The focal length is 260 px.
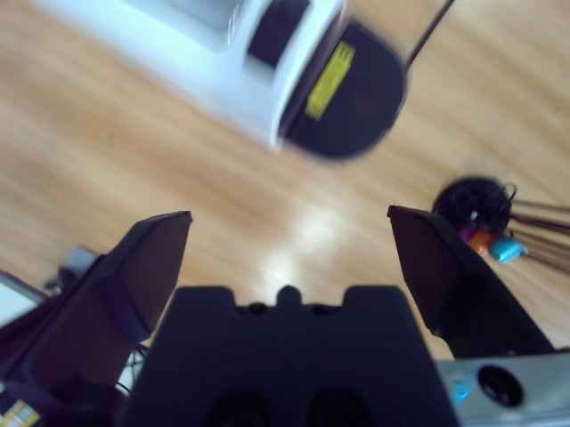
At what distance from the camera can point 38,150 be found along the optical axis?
0.361m

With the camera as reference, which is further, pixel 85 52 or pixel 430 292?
pixel 85 52

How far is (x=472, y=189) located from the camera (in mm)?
362

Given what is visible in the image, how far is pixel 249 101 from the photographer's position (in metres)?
0.166

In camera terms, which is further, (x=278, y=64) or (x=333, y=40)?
(x=333, y=40)

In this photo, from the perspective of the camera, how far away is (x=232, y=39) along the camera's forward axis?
0.141 m

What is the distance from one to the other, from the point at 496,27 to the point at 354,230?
0.320 metres

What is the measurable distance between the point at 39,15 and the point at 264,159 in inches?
13.81

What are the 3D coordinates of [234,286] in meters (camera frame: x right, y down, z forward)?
(-0.088, 0.095, 0.406)

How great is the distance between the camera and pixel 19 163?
0.364m

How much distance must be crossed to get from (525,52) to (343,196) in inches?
11.82

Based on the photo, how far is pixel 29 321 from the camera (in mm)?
285

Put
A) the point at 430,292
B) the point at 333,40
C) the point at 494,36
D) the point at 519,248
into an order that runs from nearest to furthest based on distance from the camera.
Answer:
the point at 430,292 < the point at 333,40 < the point at 519,248 < the point at 494,36

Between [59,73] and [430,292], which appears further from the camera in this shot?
[59,73]

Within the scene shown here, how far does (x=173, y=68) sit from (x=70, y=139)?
0.965ft

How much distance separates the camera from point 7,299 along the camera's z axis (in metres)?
0.401

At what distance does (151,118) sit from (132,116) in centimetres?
2.6

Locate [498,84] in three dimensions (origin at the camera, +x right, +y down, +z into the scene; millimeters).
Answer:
(273, -186, 343)

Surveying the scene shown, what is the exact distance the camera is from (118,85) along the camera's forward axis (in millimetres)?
344

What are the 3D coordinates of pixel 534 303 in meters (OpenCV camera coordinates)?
(0.387, 0.125, 0.413)

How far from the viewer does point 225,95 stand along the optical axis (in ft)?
0.564

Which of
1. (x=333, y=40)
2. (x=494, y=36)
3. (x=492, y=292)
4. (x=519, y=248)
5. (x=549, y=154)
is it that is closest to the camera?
(x=492, y=292)

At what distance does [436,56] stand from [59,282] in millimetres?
600
